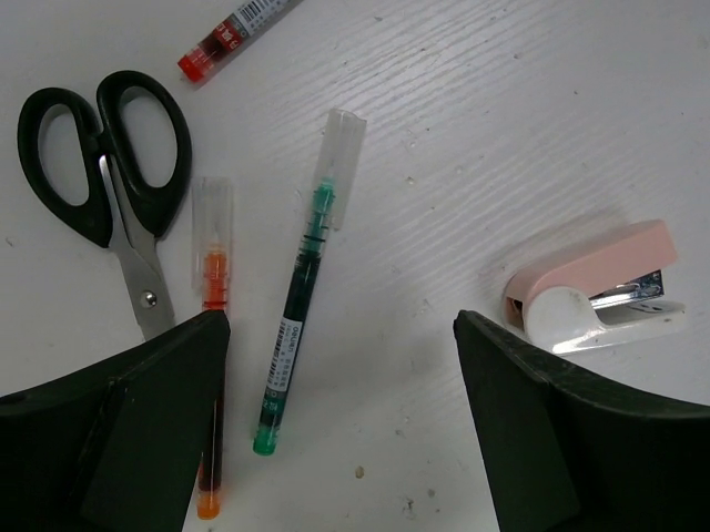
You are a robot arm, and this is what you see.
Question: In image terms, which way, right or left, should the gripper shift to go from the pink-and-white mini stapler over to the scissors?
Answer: Left

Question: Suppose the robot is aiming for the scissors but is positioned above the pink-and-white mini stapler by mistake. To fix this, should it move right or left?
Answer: Left

